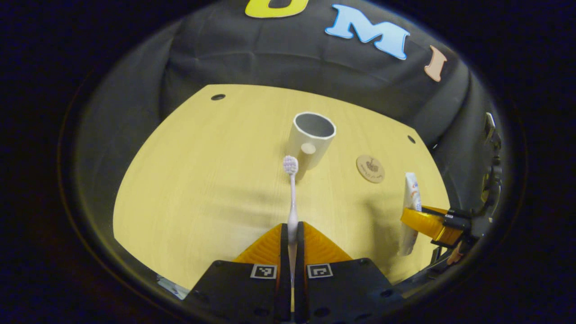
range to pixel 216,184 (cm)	26.4
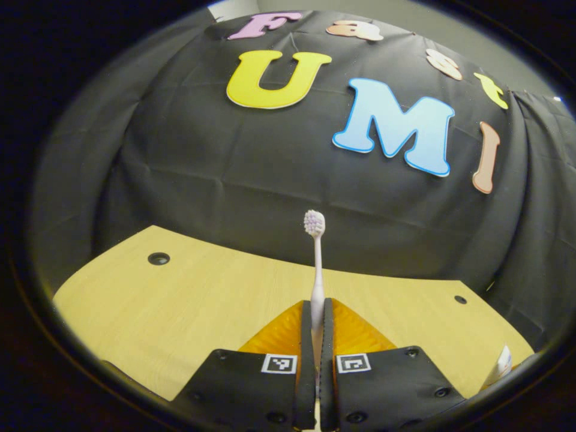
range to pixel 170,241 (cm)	54.3
